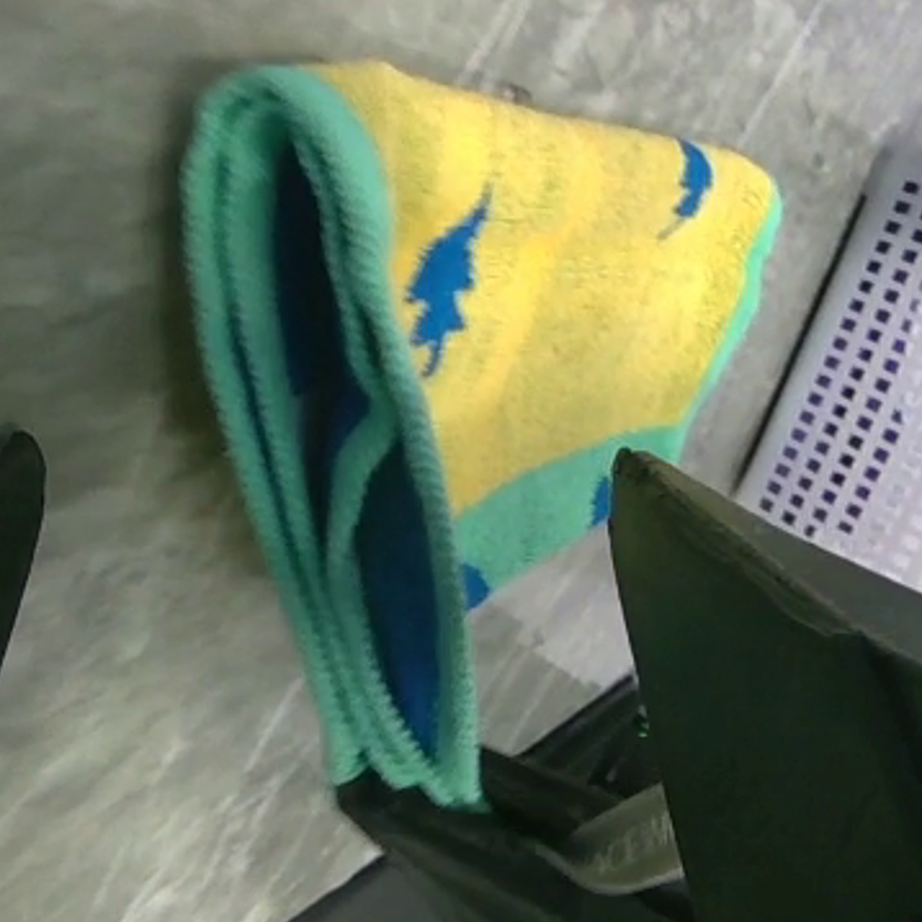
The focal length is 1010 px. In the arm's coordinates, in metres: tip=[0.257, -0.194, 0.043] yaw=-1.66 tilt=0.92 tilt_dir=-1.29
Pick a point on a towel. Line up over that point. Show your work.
Towel: at (467, 294)
Spot straight below the gripper: (278, 444)
Offset right in the picture: about 0.061 m
Offset up in the picture: about -0.004 m
Picture right, in the arm's axes = (cos(yaw), sin(yaw)) = (cos(-1.66), sin(-1.66)) = (-0.089, -0.996)
Picture up, in the arm's axes = (-sin(yaw), cos(yaw)) = (0.996, -0.089)
Move = offset right * picture right + offset up * picture up = 0.061 * (-0.089, -0.996) + (-0.004) * (0.996, -0.089) = (-0.009, -0.060) m
Goal = tip + move = (0.257, -0.194) + (-0.009, -0.060) = (0.248, -0.254) m
Distance to move = sqrt((-0.009)^2 + (-0.060)^2) = 0.061 m
Already lined up (within 0.02 m)? 0.061 >= 0.02, so no
